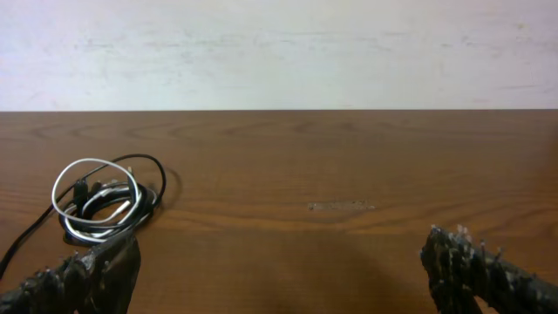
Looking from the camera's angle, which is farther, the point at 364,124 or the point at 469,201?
the point at 364,124

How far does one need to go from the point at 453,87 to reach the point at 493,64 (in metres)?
0.08

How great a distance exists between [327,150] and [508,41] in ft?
1.33

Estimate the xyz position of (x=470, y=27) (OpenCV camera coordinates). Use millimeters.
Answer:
(355, -235, 512)

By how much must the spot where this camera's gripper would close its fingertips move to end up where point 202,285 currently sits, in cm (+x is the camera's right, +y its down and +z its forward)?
(-7.0, 8.9, 17.3)

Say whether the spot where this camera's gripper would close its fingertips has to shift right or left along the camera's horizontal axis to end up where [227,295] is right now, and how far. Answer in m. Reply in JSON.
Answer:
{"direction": "left", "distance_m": 0.045}

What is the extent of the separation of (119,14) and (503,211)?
0.69 m

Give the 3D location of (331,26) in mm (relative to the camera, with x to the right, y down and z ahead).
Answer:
(103, -240, 524)

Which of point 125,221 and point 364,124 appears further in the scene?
point 364,124

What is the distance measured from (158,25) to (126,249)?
56.0 cm

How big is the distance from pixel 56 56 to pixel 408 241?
725 millimetres

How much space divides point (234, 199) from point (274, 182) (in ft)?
0.20

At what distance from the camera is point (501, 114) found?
1.849ft

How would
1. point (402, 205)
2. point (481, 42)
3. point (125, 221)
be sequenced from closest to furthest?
1. point (125, 221)
2. point (402, 205)
3. point (481, 42)

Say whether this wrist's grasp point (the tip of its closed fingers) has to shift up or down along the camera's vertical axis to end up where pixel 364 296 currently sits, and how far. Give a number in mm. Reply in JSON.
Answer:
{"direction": "down", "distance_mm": 93}

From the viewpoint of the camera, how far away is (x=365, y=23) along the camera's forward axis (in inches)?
20.44

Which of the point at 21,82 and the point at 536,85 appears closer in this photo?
the point at 536,85

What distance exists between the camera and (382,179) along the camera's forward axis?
15.68 inches

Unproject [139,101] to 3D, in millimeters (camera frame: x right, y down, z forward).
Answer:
(-302, -120, 623)

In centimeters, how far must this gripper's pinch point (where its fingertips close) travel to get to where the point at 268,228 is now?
23.7

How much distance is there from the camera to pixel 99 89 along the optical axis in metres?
0.61

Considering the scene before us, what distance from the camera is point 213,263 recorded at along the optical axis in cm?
28.8

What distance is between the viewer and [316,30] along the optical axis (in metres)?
0.53

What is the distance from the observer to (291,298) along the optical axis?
255mm

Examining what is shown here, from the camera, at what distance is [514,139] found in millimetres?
482

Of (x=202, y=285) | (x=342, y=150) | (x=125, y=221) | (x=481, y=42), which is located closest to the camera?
(x=202, y=285)

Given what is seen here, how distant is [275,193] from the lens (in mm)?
380
